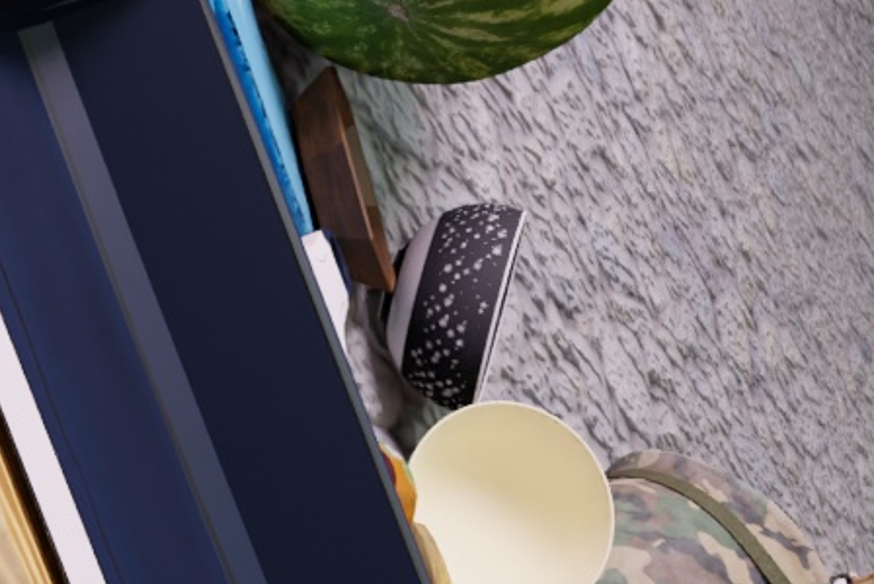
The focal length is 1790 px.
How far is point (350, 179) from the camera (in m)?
0.95
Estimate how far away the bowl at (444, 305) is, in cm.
102.0
